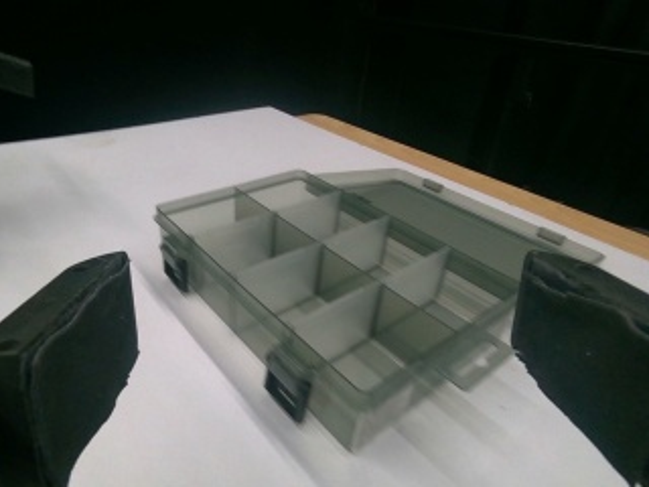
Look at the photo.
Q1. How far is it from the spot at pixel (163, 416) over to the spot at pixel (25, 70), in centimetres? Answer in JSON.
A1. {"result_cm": 27.0}

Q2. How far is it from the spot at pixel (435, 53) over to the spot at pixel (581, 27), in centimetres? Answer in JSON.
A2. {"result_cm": 44.7}

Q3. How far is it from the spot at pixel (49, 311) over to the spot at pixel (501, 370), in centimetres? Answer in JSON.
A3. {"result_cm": 24.3}

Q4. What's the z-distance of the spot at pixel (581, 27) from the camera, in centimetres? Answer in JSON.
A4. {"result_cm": 145.7}

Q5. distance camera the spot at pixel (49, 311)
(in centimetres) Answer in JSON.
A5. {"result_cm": 6.3}

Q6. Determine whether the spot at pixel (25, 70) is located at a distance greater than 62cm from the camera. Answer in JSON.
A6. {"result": false}

